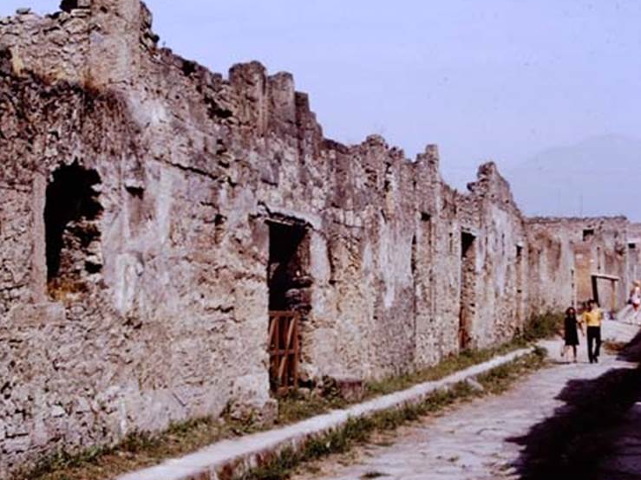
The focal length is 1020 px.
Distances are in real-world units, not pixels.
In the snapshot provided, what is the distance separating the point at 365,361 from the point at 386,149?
3045mm

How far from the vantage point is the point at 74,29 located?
7880mm

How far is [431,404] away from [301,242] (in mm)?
2736

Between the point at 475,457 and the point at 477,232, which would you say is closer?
the point at 475,457

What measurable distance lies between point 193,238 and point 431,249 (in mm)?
7805

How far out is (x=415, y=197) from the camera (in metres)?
15.5

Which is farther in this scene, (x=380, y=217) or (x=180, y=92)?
(x=380, y=217)

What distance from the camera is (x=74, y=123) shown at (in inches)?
284

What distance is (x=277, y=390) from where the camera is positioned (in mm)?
11023

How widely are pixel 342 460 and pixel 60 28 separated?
14.1 ft

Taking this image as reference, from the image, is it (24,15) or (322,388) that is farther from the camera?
(322,388)

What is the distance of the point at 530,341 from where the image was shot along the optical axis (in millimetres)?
22889

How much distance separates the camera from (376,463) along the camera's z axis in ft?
28.7

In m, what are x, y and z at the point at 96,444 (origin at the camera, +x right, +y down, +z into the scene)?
(-1.60, 1.46, 7.35)

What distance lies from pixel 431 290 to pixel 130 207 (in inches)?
352

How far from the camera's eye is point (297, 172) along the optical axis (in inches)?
439

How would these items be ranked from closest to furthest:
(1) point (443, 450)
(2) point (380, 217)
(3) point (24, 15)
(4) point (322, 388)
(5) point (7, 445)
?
(5) point (7, 445), (3) point (24, 15), (1) point (443, 450), (4) point (322, 388), (2) point (380, 217)

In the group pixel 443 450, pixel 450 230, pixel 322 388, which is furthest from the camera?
pixel 450 230

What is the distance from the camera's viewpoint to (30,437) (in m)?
6.68

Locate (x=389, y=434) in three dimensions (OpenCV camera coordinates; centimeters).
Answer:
(70, 199, 1042)

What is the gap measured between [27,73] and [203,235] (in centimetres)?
265

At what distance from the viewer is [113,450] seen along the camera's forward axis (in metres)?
7.47

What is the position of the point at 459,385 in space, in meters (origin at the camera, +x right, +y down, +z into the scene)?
(1.92, 2.01, 14.04)
